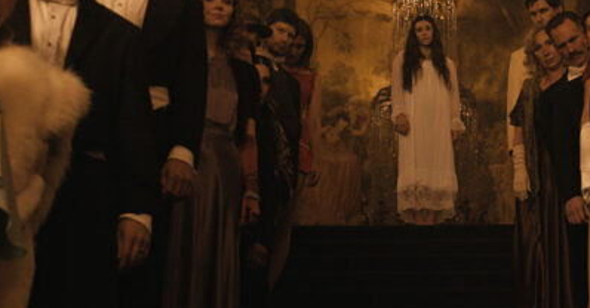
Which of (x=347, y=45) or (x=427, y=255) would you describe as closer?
(x=427, y=255)

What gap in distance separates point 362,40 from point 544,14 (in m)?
7.42

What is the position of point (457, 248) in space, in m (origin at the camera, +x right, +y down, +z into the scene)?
(1.32, 0.77, 7.57)

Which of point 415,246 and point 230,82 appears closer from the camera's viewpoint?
point 230,82

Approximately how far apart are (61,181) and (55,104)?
23cm

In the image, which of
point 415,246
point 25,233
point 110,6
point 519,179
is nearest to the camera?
point 25,233

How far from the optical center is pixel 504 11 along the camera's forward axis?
537 inches

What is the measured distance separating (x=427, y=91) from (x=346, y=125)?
3.83 m

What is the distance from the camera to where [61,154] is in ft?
9.04

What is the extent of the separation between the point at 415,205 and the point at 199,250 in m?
5.56

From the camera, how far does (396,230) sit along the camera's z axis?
26.9ft

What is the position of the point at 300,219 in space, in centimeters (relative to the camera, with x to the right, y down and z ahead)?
(8, 88, 1268)

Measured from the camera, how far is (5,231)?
7.77ft

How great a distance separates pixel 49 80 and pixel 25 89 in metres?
0.07

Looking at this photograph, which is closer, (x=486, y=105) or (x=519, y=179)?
(x=519, y=179)

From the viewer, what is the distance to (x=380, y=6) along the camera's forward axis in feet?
45.7

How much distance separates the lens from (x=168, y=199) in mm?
3422

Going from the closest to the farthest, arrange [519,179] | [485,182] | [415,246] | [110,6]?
[110,6], [519,179], [415,246], [485,182]

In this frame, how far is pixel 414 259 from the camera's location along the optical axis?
7.18 metres

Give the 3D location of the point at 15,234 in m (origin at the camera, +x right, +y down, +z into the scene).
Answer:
(-0.65, 0.19, 2.32)

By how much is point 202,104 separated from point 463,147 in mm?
9818

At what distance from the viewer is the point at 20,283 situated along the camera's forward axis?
245cm

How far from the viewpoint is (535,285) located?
18.2 feet
